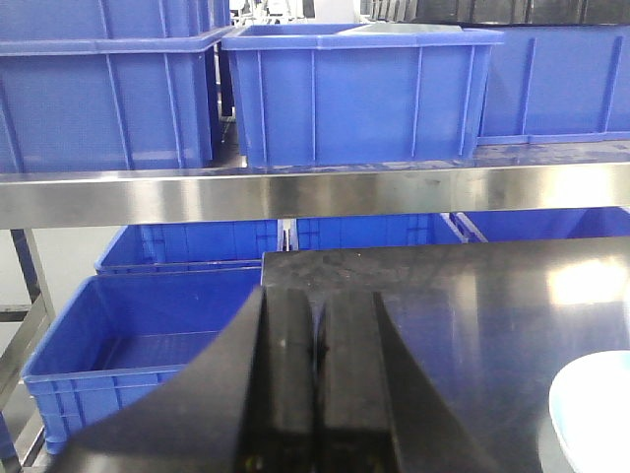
Q1. Work out how far pixel column 593, row 95 is from the camera's viewpoint. I need it in inches. Roughly is fine. Just the number.
A1. 29

Q2. Tell me how far into the scene pixel column 85, row 298 sits, measured from the camera. I need it in inches. Roughly is fine. Just the number.
A2. 43

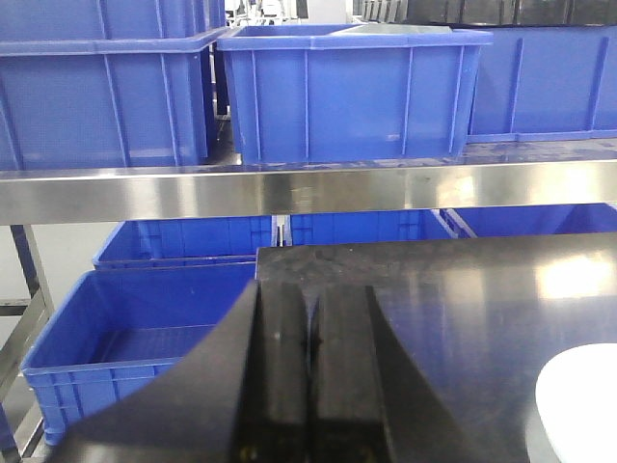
Q3. Work out how far pixel column 134, row 436 is from the camera's viewpoint. I need it in inches. Roughly is fine. Just the number.
A3. 2

Q4. Tell me how far into the scene pixel column 474, row 94 sits, measured from the camera. I need it in inches. Roughly is fine. Just the number.
A4. 29

